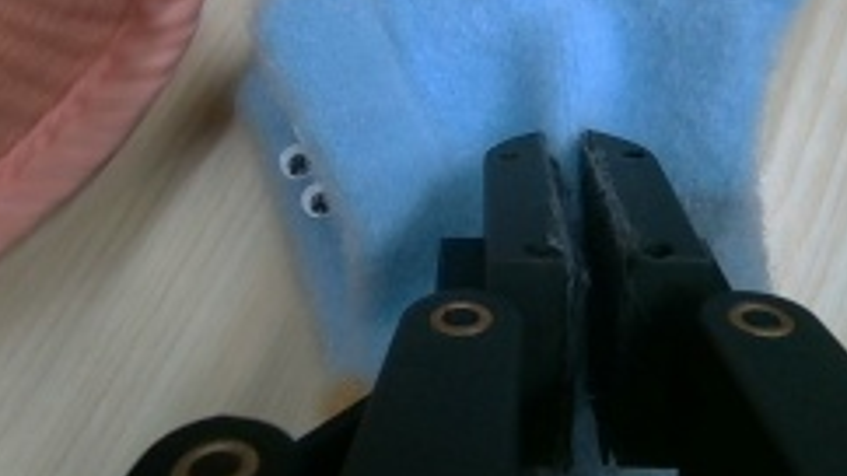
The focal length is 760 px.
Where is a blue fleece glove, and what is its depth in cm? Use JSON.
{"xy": [516, 5], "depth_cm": 12.1}
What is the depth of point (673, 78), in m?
0.119
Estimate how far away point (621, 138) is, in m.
0.107
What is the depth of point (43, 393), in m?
0.108
